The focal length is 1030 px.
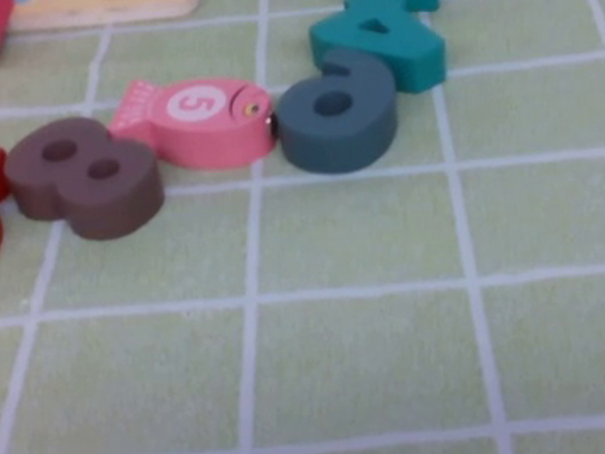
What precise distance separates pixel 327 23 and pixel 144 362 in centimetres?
8.8

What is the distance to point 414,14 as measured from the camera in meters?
0.229

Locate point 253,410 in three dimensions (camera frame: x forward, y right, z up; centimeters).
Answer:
(15.7, -0.7, -2.8)

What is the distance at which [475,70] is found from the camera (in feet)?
0.701

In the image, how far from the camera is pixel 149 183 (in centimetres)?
18.6

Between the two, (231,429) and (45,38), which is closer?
(231,429)

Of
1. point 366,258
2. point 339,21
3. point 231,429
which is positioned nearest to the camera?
point 231,429

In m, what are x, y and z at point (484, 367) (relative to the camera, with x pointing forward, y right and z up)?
(0.159, 0.028, -0.022)

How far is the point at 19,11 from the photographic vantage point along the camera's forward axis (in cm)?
23.8

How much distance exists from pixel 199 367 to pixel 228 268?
21 millimetres

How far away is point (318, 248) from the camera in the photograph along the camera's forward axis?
0.181 meters

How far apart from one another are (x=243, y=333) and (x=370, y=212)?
0.035 meters

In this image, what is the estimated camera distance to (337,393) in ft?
0.519

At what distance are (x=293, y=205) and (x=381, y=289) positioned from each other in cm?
2.6

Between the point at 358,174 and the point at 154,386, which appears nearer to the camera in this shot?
the point at 154,386

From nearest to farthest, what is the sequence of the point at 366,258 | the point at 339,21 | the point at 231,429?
the point at 231,429, the point at 366,258, the point at 339,21

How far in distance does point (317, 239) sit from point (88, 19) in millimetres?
91

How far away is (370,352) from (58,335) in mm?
51

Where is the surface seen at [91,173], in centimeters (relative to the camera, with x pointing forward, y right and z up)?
(19.0, -3.9, 1.0)

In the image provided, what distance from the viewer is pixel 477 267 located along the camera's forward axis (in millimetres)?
174

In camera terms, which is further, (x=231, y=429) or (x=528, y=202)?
(x=528, y=202)

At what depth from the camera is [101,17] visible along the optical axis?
0.237 metres

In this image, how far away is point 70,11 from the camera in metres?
0.237
